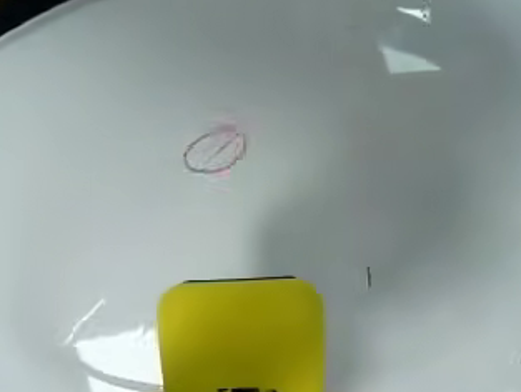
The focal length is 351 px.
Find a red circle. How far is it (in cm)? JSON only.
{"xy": [215, 150], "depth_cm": 18.5}
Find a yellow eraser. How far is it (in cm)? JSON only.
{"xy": [240, 359], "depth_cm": 9.4}
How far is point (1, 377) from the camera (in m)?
0.189
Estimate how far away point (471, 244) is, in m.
0.179
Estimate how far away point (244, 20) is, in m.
0.184
